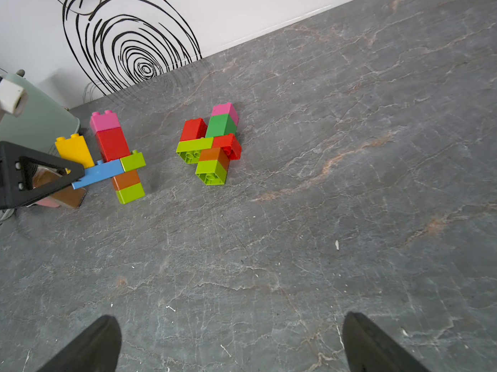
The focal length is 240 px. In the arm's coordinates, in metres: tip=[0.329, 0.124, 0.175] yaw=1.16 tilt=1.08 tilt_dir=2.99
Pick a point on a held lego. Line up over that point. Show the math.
Held lego: at (117, 154)
Going straight down, the gripper lands at: (309, 339)
Gap right in the image ≈ -0.206 m
Gap up in the image ≈ 0.204 m
Image right, in the arm's axes = (cos(yaw), sin(yaw)) = (cos(1.16), sin(1.16)) = (0.399, 0.917)
Image up, in the arm's axes = (-sin(yaw), cos(yaw)) = (-0.917, 0.399)
Move = gap right × image right + gap up × image up = -0.206 × (0.399, 0.917) + 0.204 × (-0.917, 0.399) = (-0.269, -0.108) m
New position = tip + move = (0.329, 0.124) + (-0.269, -0.108) = (0.060, 0.016) m
Distance to move = √((-0.269)² + (-0.108)²) = 0.290 m
Lined up already (within 0.02 m)? 0.290 ≥ 0.02, so no
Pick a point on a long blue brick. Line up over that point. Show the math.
Long blue brick: at (99, 172)
Going straight down, the gripper lands at: (309, 339)
Gap right in the image ≈ -0.223 m
Gap up in the image ≈ 0.176 m
Image right, in the arm's axes = (cos(yaw), sin(yaw)) = (cos(1.16), sin(1.16)) = (0.399, 0.917)
Image up, in the arm's axes = (-sin(yaw), cos(yaw)) = (-0.917, 0.399)
Move = gap right × image right + gap up × image up = -0.223 × (0.399, 0.917) + 0.176 × (-0.917, 0.399) = (-0.250, -0.134) m
New position = tip + move = (0.329, 0.124) + (-0.250, -0.134) = (0.079, -0.010) m
Distance to move = √((-0.250)² + (-0.134)²) = 0.284 m
Lined up already (within 0.02 m)? 0.284 ≥ 0.02, so no
